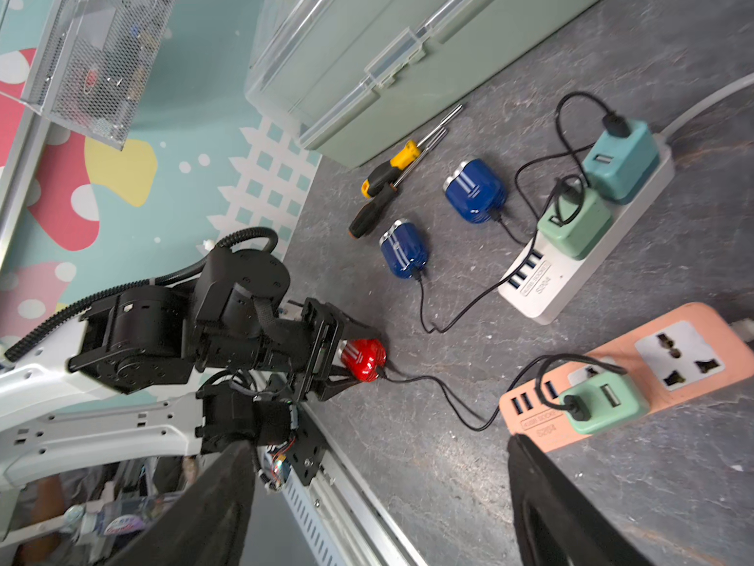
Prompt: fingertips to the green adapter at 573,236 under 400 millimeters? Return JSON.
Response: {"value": true}

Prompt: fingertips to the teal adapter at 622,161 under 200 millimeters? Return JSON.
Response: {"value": false}

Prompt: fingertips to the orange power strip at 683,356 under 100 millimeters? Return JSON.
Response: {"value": false}

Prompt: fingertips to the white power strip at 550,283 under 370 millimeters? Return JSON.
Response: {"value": true}

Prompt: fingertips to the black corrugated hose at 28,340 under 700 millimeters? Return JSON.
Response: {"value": true}

